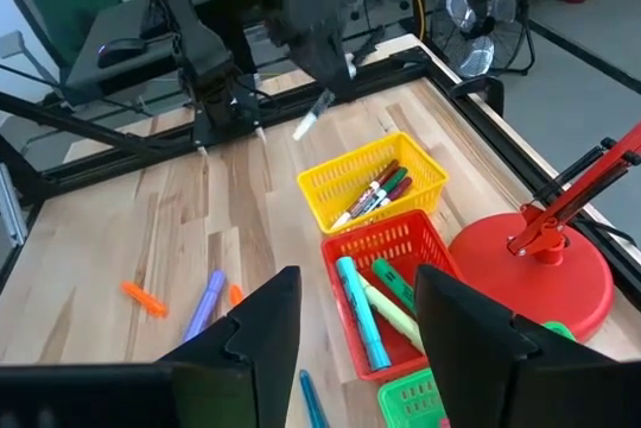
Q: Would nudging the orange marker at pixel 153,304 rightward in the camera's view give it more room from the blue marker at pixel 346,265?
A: no
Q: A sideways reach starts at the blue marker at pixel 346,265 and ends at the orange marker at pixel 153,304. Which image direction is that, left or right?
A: left
